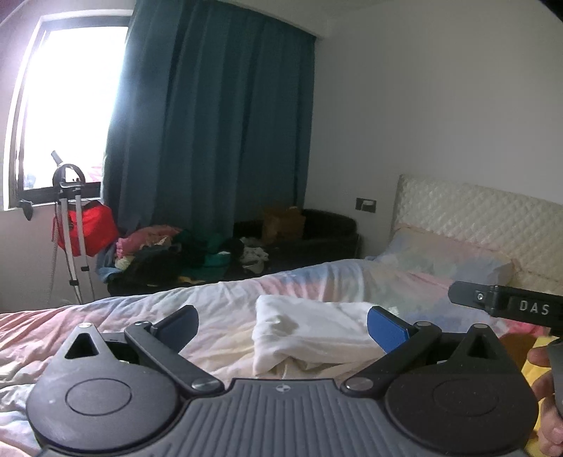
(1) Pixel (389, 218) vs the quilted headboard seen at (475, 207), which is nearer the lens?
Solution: I'd say the quilted headboard seen at (475, 207).
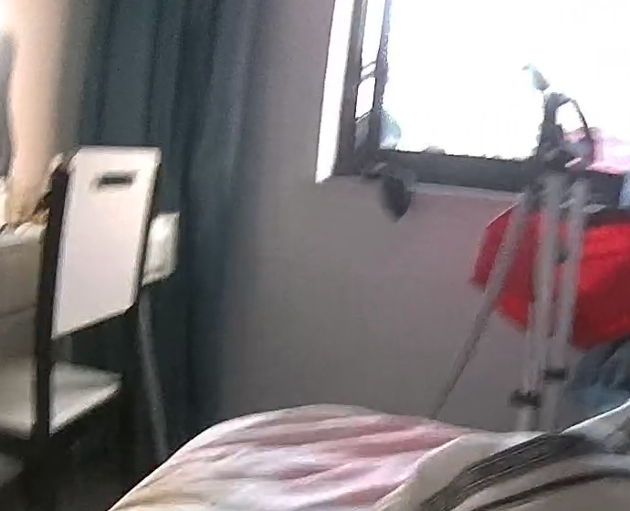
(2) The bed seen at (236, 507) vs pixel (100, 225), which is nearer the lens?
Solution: I'd say the bed seen at (236, 507).
